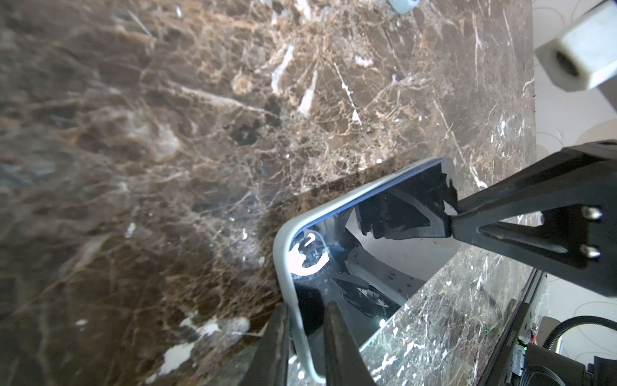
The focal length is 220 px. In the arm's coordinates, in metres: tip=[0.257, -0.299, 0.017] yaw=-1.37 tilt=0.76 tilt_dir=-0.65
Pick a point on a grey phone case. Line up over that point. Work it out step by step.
Grey phone case: at (283, 267)
Where the gripper would land: (304, 317)
Offset right in the picture ≈ -0.010 m
Offset up in the picture ≈ 0.022 m
Picture right, in the arm's axes = (cos(yaw), sin(yaw)) = (cos(-1.37), sin(-1.37)) = (0.199, -0.980)
Picture up, in the arm's axes = (-sin(yaw), cos(yaw)) = (0.980, 0.199)
Move = offset right × picture right + offset up × picture up = -0.010 × (0.199, -0.980) + 0.022 × (0.980, 0.199) = (0.020, 0.014) m
Goal = tip + move = (0.257, -0.299) + (0.020, 0.014) = (0.277, -0.285) m
Distance to move = √(0.020² + 0.014²) = 0.024 m
Lined up before moving (within 0.02 m)? 0.024 ≥ 0.02, so no
